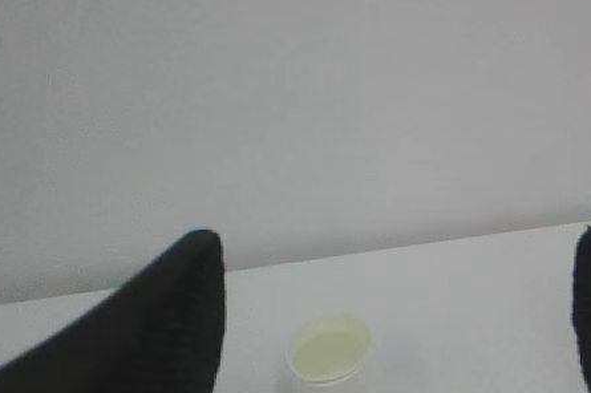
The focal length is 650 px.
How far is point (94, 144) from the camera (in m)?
0.656
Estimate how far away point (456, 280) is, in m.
0.679
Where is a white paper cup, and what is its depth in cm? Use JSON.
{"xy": [328, 353], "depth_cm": 49.5}
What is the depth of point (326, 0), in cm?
62.6
